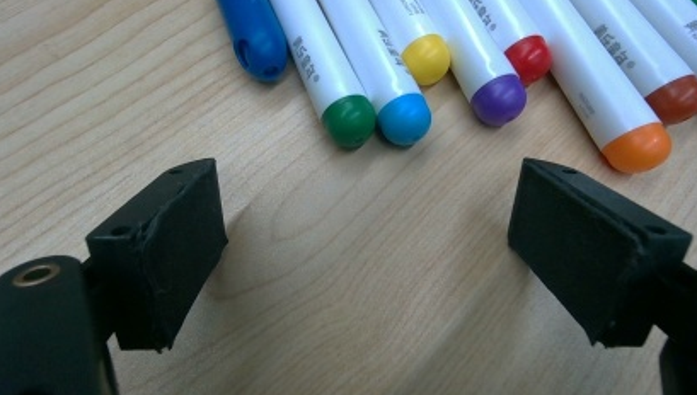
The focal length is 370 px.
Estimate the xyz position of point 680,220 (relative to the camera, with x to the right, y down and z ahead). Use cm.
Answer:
(9.4, 0.7, 10.5)

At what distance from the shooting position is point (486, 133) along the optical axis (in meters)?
0.115

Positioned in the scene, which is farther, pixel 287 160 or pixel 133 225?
pixel 287 160

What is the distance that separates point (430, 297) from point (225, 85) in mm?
91

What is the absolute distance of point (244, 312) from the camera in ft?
0.305

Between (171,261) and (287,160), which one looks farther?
(287,160)

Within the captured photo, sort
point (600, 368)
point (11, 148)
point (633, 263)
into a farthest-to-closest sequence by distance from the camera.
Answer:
point (11, 148) → point (600, 368) → point (633, 263)

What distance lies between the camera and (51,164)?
108mm

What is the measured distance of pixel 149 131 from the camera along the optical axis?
11.3 centimetres

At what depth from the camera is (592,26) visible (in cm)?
12.1

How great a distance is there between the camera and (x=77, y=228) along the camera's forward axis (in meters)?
0.101

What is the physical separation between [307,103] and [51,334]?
8.9 centimetres

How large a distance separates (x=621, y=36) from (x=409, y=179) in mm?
82

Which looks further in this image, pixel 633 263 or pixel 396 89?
pixel 396 89

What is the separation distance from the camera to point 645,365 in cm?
8.9

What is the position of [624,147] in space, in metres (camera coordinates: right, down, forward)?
(0.077, -0.014, 0.103)

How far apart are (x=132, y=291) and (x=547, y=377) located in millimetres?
92

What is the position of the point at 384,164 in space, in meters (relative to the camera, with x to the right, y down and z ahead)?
(0.011, -0.010, 0.110)

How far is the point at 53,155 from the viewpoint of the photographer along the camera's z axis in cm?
10.9

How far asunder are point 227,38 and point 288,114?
4.0 cm

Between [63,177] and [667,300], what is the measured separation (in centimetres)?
14.5

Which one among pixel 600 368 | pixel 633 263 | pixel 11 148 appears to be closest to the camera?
pixel 633 263

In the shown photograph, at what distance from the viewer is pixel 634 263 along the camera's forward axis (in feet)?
0.202
